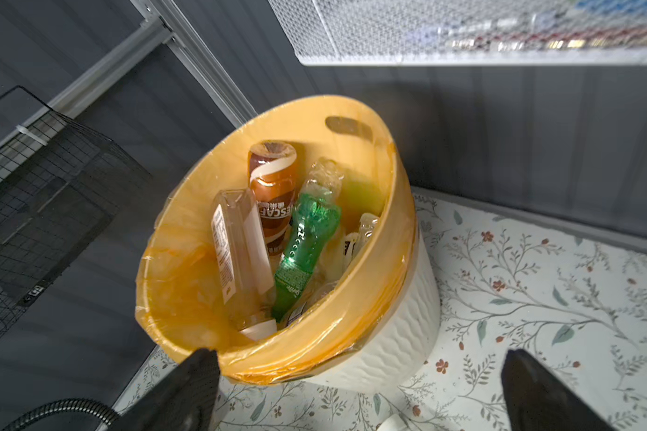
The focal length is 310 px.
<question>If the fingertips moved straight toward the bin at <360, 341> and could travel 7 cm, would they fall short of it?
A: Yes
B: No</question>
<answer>A: Yes</answer>
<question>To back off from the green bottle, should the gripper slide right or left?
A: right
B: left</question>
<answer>A: right</answer>
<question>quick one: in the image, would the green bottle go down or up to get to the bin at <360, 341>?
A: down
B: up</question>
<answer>A: down</answer>
